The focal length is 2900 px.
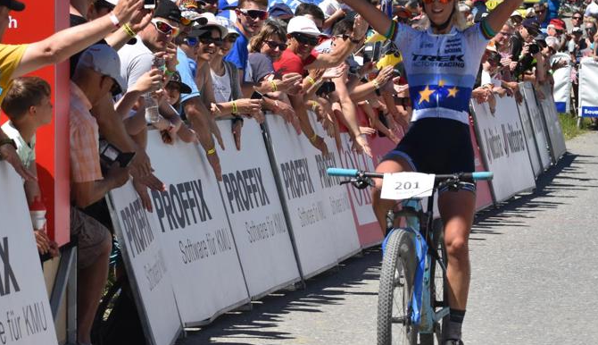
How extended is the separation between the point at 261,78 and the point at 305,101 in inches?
39.3

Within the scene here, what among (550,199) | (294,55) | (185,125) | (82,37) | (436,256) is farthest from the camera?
(550,199)

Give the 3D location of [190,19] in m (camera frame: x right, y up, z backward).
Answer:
(-0.69, 0.98, -18.52)

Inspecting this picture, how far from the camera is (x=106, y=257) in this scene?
46.0 ft

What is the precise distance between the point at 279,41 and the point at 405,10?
5810 millimetres

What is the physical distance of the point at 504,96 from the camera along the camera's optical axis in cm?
3801

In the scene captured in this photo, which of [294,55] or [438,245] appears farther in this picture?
[294,55]

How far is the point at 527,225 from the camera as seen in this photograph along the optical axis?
30.0 meters

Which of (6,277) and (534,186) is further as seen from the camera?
(534,186)

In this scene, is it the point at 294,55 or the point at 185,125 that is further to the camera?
the point at 294,55

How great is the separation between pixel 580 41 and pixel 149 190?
1900 inches

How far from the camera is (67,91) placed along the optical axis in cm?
1405

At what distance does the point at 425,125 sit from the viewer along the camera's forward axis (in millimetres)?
13799

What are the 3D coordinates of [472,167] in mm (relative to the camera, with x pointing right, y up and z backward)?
(812, 23, -13568)

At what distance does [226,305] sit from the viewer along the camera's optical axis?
59.0ft

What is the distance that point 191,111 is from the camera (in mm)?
18117

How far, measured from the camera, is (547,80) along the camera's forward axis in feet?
155

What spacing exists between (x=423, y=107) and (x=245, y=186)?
20.0 ft

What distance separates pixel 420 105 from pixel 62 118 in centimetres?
173

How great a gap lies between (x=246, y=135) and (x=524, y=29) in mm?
24392

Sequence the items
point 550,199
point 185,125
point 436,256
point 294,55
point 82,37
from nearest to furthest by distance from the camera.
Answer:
point 82,37 → point 436,256 → point 185,125 → point 294,55 → point 550,199

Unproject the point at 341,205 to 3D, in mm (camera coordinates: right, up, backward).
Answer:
(358, -275, -24492)

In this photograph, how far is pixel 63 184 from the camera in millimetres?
13907
